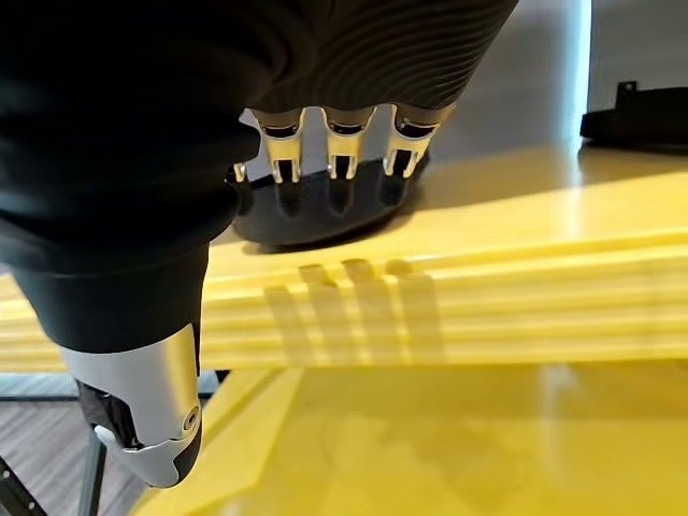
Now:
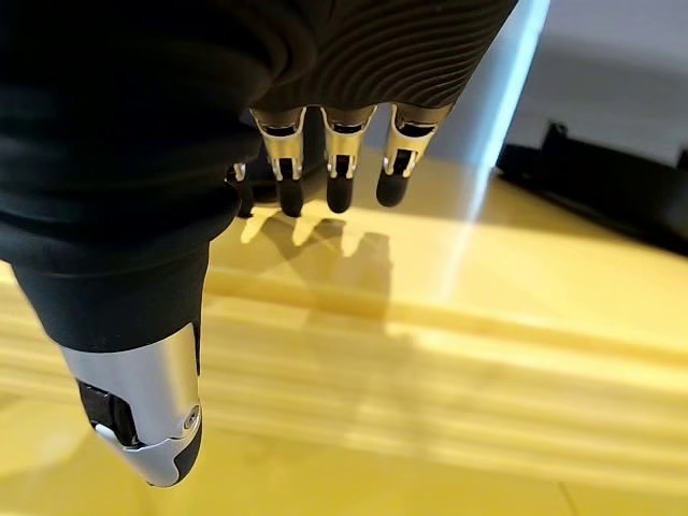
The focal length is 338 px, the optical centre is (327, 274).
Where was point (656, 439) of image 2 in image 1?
out of view
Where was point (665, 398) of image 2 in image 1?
out of view
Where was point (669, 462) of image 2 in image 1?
out of view
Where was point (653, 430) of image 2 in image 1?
out of view
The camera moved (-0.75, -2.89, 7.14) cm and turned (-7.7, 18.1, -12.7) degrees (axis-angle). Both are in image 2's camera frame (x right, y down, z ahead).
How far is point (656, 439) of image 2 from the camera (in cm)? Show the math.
Match in image 1: out of view, so can't triangulate
Estimated depth ≈ 11.9 cm
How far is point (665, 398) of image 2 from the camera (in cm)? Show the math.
Match in image 1: out of view, so can't triangulate
Estimated depth ≈ 11.5 cm
